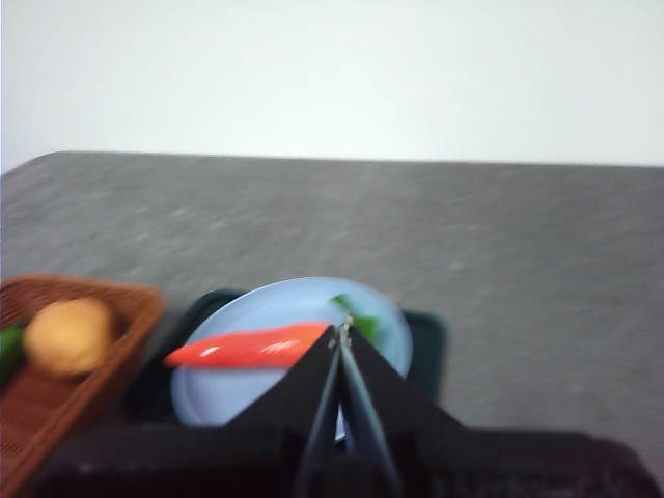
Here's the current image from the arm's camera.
**Question:** between the spot at pixel (560, 216) and the spot at pixel (412, 301) which is further from camera
**Answer:** The spot at pixel (560, 216)

**Question:** Could you estimate how far the spot at pixel (300, 34) is from the camera? A rough figure will do. Write numbers in words.
**Answer:** Seventy-one centimetres

**Question:** Compare the depth of the spot at pixel (218, 378) and the spot at pixel (416, 208); which is closer to the camera?
**Answer:** The spot at pixel (218, 378)

**Question:** What's the depth of the spot at pixel (421, 55) in this frame? A rough figure will do. Write numbers in words.
**Answer:** Sixty-eight centimetres

**Question:** What's the length of the vector from the spot at pixel (412, 301) to the spot at pixel (421, 55)? A rough figure will do. Write numbers in words.
**Answer:** Thirty-nine centimetres

**Question:** Estimate, in the real 3D scene, the distance from the spot at pixel (32, 480) to the spot at pixel (300, 34). A rough figure will do. Write numbers in words.
**Answer:** Sixty-four centimetres

**Question:** camera to the spot at pixel (32, 480) distance pls
A rough figure will do. Write numbers in words.
**Answer:** Thirty-one centimetres

